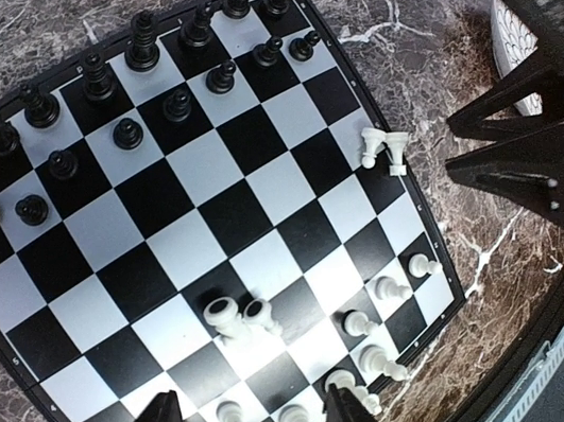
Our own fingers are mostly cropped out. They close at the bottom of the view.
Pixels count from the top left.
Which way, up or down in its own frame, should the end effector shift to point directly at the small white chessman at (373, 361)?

down

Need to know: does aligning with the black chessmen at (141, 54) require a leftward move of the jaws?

Yes

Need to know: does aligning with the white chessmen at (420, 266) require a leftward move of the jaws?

No

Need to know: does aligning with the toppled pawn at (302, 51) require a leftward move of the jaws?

No

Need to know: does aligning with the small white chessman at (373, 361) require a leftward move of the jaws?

No

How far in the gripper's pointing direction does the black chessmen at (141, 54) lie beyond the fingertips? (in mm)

128

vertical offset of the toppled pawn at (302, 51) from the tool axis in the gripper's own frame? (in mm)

up: 95

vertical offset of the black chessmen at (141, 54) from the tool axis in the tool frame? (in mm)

up: 93

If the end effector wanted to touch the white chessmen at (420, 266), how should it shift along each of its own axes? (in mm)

right: 114; down: 35; forward: 128

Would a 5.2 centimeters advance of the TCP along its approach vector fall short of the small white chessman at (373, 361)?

Yes

